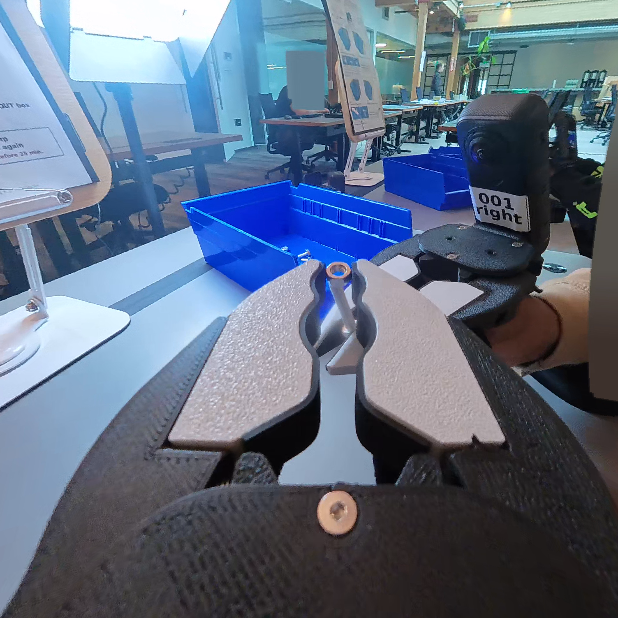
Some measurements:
### How far is the shiny metal nut at column 338, row 270 located from the blue bin at column 286, row 233?
(A) 26.9cm (B) 113.6cm (C) 55.3cm (D) 233.2cm
C

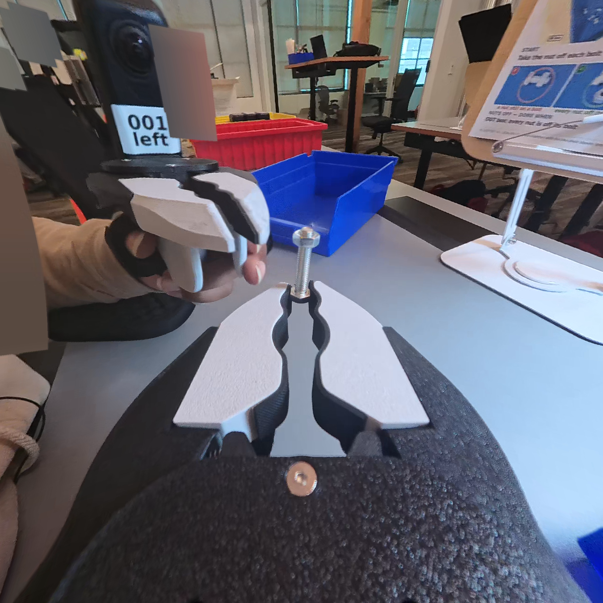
### How far is the point at column 216, row 382 located from the bolt at column 301, row 266?
(A) 3.5cm (B) 6.0cm (C) 2.1cm (D) 10.1cm
B

